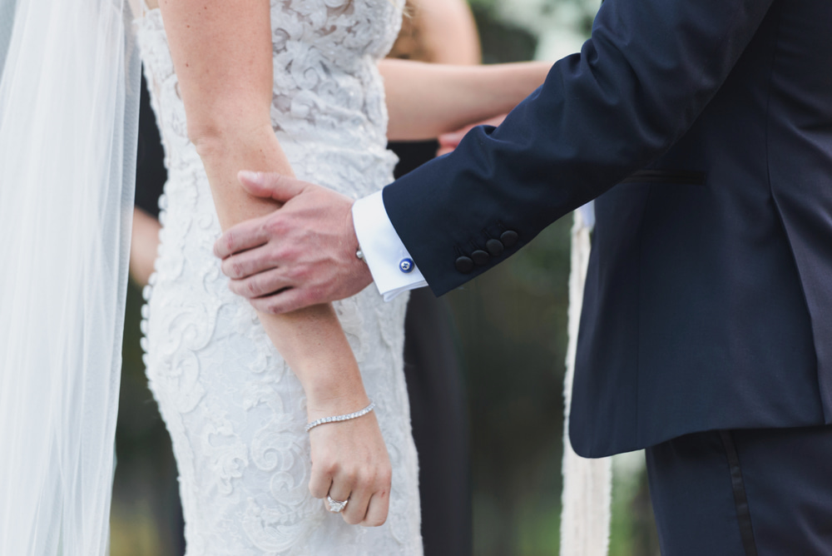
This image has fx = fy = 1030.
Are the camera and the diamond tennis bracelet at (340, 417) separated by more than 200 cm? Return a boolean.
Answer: False
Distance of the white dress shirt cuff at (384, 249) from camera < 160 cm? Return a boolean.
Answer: True
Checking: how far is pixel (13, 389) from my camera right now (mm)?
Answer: 882 mm
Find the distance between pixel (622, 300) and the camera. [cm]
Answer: 89 cm
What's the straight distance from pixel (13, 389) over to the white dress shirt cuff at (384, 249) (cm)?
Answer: 34 cm
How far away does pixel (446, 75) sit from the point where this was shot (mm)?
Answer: 1217 mm
